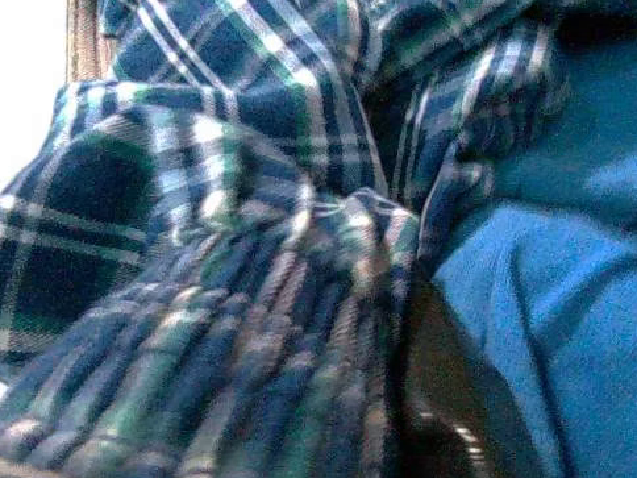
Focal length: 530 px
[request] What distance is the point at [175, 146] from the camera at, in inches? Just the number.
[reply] 3.2
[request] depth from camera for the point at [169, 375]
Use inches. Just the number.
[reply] 2.4
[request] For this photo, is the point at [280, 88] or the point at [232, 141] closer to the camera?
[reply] point at [232, 141]
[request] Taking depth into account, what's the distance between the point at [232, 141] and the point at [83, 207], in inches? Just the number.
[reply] 1.0
